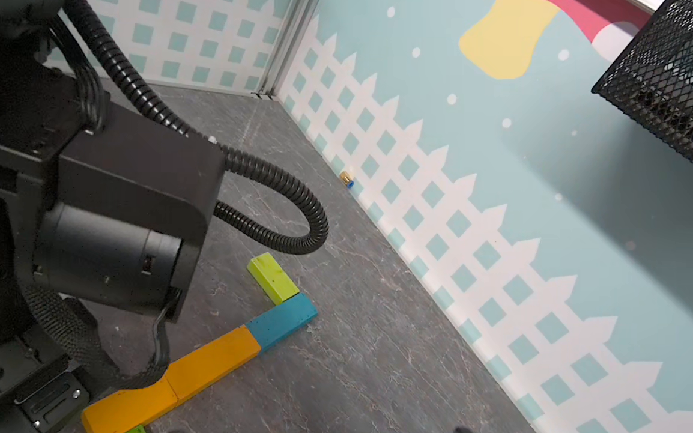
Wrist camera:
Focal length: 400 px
(1) From this vantage point, how far off is the point at x=196, y=405 (centimetres)? Leave out the unit.
Solution: 32.7
(2) Is the point at x=402, y=411 more in the foreground than the point at x=602, y=254? (yes/no)
Solution: Yes.
(3) Tell which is farther away: the point at x=388, y=354 or the point at x=68, y=99.
Solution: point at x=388, y=354
(4) Straight-line distance, the point at x=334, y=302 to the point at x=196, y=405 (centimetres)? Leave out the unit.
Solution: 21.1
(5) How far is the point at x=334, y=302 from where the picture was taken (centimetres)? Leave out the unit.
Solution: 50.1
(6) distance camera the point at x=476, y=403
Give it in centimetres. Leave out the unit.
Solution: 50.9
(7) Taking depth into account, what's the distance between the point at x=476, y=403 and the point at x=402, y=411 (centimetres)? Leave out the unit.
Solution: 12.4
